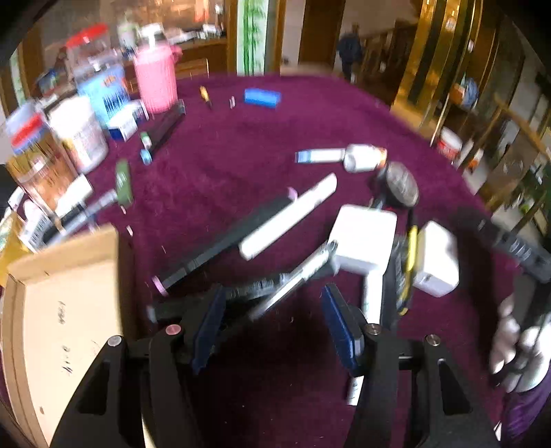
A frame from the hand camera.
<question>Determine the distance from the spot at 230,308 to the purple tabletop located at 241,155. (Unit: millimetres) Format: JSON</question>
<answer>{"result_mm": 194}</answer>
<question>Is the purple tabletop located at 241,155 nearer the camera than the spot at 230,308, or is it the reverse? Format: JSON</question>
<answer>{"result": "spot at 230,308"}</answer>
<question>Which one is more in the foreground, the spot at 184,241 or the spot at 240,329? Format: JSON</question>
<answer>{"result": "spot at 240,329"}</answer>
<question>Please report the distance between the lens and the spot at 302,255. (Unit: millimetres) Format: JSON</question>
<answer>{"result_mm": 184}</answer>
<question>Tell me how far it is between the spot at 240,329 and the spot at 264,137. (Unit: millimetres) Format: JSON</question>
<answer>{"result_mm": 258}</answer>
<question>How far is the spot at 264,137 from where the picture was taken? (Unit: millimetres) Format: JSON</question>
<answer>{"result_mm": 289}</answer>
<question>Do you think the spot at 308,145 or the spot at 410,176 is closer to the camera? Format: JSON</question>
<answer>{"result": "spot at 410,176"}</answer>
